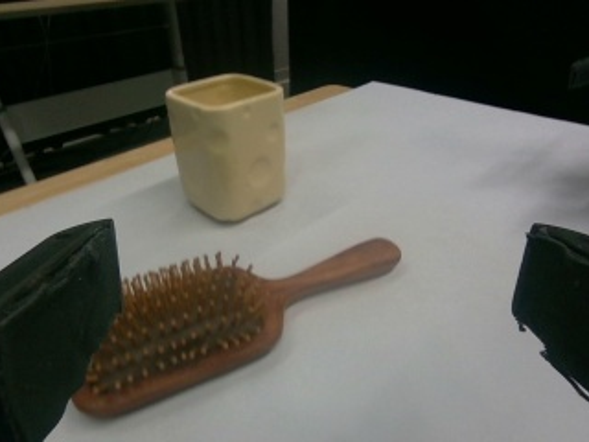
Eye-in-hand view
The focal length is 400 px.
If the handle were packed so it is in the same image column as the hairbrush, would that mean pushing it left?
yes
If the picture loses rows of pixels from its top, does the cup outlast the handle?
no
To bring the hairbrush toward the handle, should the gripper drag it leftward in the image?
no
